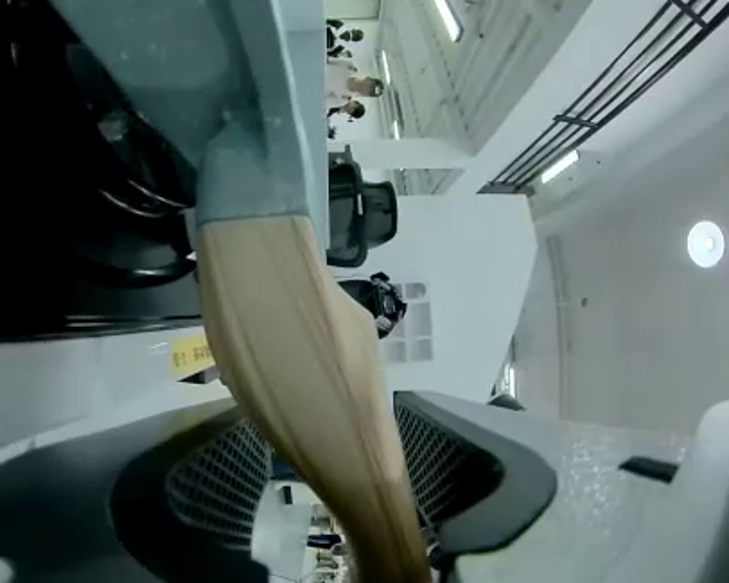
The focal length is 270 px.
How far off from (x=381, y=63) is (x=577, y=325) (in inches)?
261.60

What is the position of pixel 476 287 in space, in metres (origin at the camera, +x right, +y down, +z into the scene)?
(1.406, -0.031, 3.306)

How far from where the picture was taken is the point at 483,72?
2.258 metres

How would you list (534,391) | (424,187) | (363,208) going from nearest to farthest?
(363,208) < (424,187) < (534,391)

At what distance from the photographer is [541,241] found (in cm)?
536.9

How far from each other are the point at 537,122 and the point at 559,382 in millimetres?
5228

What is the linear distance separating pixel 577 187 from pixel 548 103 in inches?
118.48

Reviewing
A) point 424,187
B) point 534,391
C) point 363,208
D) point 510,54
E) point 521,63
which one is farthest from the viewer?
point 534,391

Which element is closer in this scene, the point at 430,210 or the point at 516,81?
the point at 516,81

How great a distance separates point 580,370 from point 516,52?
5288 mm

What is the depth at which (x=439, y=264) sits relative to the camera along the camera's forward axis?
325.2cm

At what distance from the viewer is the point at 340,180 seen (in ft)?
3.687

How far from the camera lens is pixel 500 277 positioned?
337.7cm

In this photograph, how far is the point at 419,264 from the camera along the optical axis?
10.547ft

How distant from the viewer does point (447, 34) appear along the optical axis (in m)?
2.664

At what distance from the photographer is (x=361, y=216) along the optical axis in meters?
1.101

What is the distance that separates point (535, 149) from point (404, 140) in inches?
61.61

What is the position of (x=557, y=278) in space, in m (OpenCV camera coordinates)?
(3.997, -0.188, 5.044)

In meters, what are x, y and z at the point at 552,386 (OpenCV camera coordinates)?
(4.000, 2.088, 5.156)

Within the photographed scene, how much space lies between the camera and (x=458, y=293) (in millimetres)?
3262

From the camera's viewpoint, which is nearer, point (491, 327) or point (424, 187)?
point (491, 327)

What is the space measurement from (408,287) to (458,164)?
1.487 metres

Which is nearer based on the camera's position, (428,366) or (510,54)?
(510,54)
